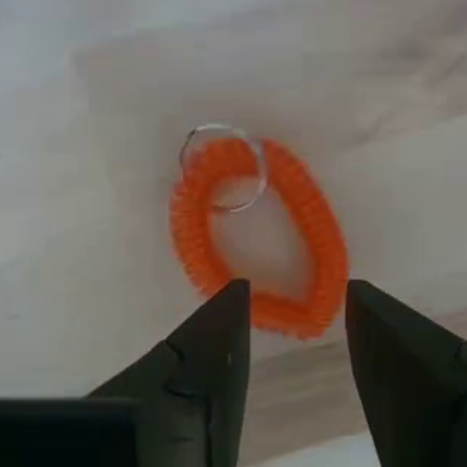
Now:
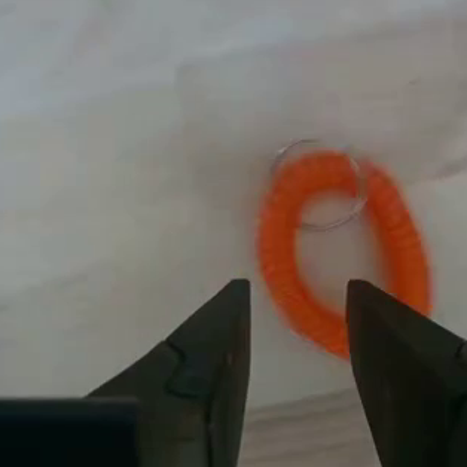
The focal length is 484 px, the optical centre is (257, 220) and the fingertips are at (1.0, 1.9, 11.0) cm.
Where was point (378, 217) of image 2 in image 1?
[288, 196]
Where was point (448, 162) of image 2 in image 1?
[353, 134]
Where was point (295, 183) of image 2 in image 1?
[203, 170]
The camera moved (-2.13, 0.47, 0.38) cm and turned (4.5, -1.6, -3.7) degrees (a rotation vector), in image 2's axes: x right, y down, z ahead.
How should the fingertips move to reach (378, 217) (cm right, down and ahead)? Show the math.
Match in image 1: (288, 196)
Lens distortion: small
Corrected for the turn = (288, 196) rotated by (-4.5, 1.6, 3.7) degrees = (302, 236)
Disparity in x = 302 - 378 = -76 px
Pixels from centre = 302 - 257 = 45 px
Depth = (focal length * move right - pixels from centre * move ahead) / disparity = (484 * (-2.13) - 45 * 0.38) / (-76) = (-1030.92 - 17.1) / (-76) = -1048.02 / (-76) = 13.8 cm
Right of the camera = (x - centre x) * depth / focal length = (378 - 257) * 13.8 / 484 = 3.5 cm
Down from the camera = (y - centre y) * depth / focal length = (217 - 220) * 13.8 / 484 = -0.1 cm
Offset = (right, down, depth) - fingertips = (3.5, -0.1, 13.8) - (1.0, 1.9, 11.0) = (2.5, -2.0, 2.8) cm
Between the fingers? no
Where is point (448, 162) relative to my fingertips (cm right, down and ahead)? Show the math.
Match in image 1: (353, 134)
Lens distortion: small
Corrected for the turn = (353, 134) rotated by (-4.5, 1.6, 3.7) degrees = (370, 179)
Disparity in x = 370 - 448 = -78 px
Pixels from centre = 370 - 257 = 113 px
Depth = (focal length * move right - pixels from centre * move ahead) / disparity = (484 * (-2.13) - 113 * 0.38) / (-78) = (-1030.92 - 42.94) / (-78) = -1073.86 / (-78) = 13.8 cm
Right of the camera = (x - centre x) * depth / focal length = (448 - 257) * 13.8 / 484 = 5.4 cm
Down from the camera = (y - centre y) * depth / focal length = (162 - 220) * 13.8 / 484 = -1.7 cm
Offset = (right, down, depth) - fingertips = (5.4, -1.7, 13.8) - (1.0, 1.9, 11.0) = (4.4, -3.6, 2.8) cm
Between the fingers? no
